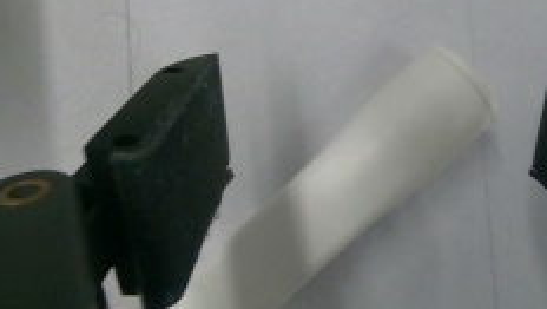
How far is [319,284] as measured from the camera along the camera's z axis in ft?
0.442

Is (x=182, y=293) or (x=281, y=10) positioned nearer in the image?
(x=182, y=293)

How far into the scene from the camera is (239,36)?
139 millimetres

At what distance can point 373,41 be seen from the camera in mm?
134

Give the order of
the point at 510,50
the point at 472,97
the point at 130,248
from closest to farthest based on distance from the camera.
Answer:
1. the point at 130,248
2. the point at 472,97
3. the point at 510,50

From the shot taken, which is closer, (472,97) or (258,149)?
(472,97)

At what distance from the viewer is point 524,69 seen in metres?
0.129

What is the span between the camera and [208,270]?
0.119 meters

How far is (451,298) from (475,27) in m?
0.073

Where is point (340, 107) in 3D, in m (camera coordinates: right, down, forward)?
(0.018, -0.013, 0.135)

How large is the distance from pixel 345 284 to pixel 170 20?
3.31 inches

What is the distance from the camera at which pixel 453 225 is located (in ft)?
0.428

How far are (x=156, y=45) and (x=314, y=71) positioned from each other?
4.3cm

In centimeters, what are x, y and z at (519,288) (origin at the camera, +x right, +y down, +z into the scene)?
(6.5, 3.5, 12.7)

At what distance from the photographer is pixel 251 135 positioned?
13.7 cm

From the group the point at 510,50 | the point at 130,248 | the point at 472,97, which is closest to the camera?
the point at 130,248

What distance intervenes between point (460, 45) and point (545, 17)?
25mm

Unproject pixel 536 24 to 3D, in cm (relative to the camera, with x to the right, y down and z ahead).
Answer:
(7.1, -3.5, 12.9)

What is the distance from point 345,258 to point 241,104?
4.9 centimetres

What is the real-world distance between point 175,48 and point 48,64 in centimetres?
3.4

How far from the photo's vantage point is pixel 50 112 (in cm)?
14.4

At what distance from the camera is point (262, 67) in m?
0.138

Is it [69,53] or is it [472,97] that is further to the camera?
[69,53]
